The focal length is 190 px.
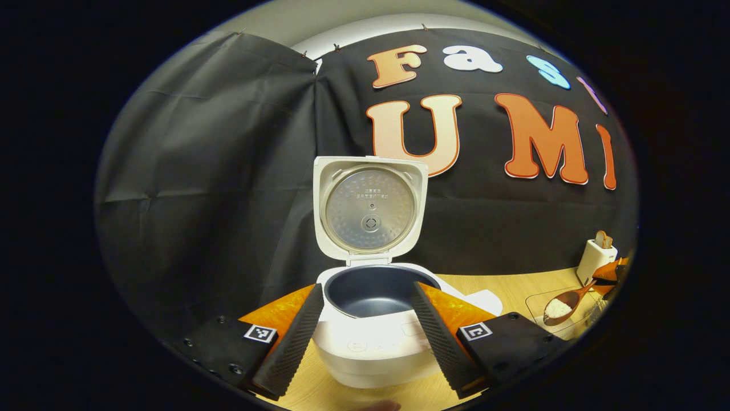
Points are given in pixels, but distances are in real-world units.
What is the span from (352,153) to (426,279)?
599 mm

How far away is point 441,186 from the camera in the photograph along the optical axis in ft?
1.61

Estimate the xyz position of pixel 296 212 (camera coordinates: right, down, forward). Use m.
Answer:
(-0.251, 0.016, 0.649)

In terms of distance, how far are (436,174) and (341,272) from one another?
38.8cm

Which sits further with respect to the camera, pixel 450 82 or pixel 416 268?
pixel 450 82

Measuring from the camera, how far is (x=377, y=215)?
0.38 meters

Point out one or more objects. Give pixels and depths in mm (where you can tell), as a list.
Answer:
- pale wall (320, 23)
- black cloth wall (217, 172): 416 mm

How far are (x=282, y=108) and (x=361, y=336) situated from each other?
84.8 cm

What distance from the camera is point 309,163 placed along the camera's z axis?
0.72 meters

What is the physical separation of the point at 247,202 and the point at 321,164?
368 mm

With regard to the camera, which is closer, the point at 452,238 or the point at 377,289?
the point at 377,289

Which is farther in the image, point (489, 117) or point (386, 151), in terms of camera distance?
point (386, 151)

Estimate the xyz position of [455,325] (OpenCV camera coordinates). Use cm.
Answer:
(5.1, 7.3, 7.2)

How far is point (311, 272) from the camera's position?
2.145 ft

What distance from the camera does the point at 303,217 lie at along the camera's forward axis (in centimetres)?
65.5

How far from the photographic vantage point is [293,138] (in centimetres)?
66.5

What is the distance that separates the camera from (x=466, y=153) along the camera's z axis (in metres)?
0.44

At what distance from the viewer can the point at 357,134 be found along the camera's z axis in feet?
2.21
